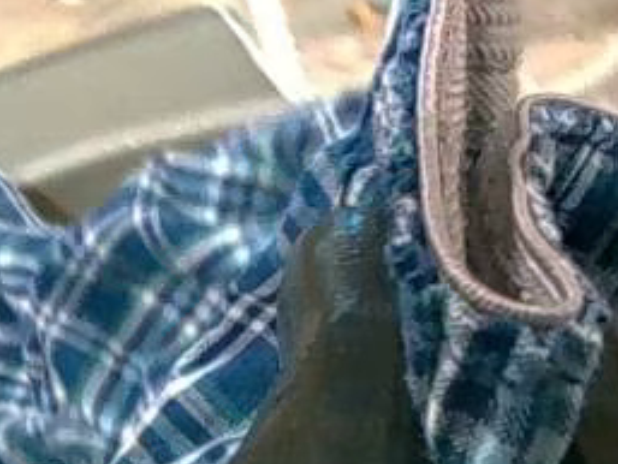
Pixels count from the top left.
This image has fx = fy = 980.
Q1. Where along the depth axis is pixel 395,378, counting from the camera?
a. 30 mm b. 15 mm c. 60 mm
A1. c

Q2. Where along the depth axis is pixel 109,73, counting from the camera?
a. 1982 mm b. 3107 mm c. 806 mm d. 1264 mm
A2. c

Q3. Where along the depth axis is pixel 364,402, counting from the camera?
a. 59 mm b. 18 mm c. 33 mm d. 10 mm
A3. a

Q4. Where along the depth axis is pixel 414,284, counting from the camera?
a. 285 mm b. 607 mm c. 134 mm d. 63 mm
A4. d

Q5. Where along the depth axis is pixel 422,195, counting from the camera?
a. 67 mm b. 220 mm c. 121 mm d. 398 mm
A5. a

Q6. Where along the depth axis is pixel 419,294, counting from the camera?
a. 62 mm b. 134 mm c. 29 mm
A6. a

